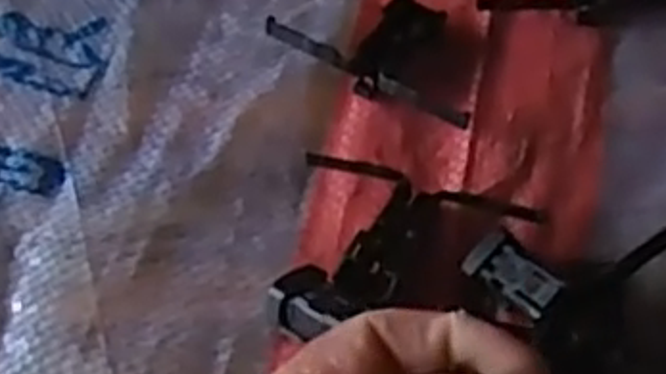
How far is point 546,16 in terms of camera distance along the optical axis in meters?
0.43

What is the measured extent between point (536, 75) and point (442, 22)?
0.136 ft

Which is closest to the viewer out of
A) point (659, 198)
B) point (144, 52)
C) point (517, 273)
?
point (517, 273)

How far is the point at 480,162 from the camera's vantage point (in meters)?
0.39

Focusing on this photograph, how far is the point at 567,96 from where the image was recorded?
16.05 inches

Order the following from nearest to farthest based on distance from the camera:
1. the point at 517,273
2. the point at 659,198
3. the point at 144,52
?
1. the point at 517,273
2. the point at 659,198
3. the point at 144,52

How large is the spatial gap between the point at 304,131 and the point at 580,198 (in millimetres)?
101

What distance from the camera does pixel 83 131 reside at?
40.6 centimetres

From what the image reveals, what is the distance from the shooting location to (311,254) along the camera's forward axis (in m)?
0.37

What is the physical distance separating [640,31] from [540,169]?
80 mm

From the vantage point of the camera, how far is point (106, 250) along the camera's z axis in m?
0.37

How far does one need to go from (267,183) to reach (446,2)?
109mm

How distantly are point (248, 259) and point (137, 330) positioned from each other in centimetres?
4.3

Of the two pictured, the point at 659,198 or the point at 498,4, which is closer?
the point at 659,198

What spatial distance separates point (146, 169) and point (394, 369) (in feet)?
0.53

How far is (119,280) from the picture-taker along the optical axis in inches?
14.43

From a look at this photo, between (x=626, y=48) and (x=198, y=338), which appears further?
(x=626, y=48)

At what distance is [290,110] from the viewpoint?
16.03 inches

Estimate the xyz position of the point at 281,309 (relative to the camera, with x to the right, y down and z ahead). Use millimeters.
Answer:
(-16, 38, 344)

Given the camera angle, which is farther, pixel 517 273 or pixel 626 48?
pixel 626 48

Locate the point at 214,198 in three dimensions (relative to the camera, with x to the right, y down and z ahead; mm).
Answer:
(-41, 4, 386)

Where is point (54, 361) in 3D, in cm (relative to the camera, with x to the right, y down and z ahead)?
(-8.6, 5.4, 34.9)

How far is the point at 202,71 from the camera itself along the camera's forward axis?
1.381 ft
